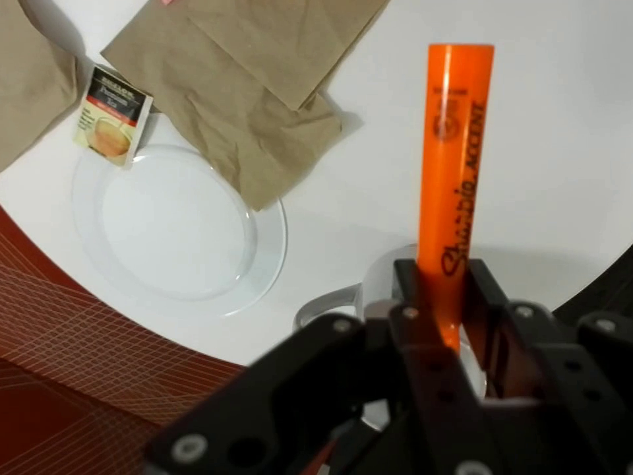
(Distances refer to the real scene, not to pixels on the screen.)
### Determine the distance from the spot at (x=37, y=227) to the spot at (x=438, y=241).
41.3 centimeters or so.

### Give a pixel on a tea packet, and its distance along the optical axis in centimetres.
(x=112, y=119), 37.5 centimeters

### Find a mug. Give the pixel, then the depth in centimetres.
(x=380, y=281), 33.9 centimeters

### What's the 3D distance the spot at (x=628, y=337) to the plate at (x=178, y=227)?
approx 36.0 centimeters

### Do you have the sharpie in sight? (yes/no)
Yes

